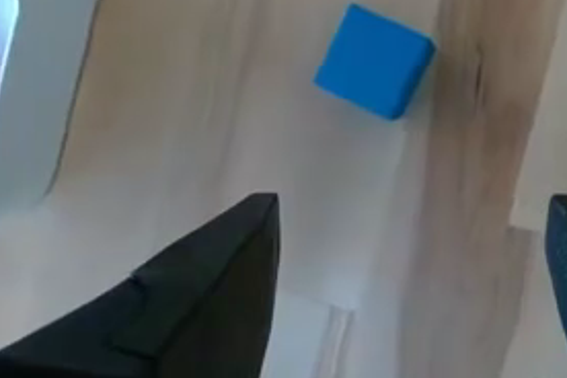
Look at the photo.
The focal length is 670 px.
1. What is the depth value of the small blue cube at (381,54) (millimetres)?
That's 222 millimetres.
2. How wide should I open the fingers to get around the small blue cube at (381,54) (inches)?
I'd say 1.3 inches.
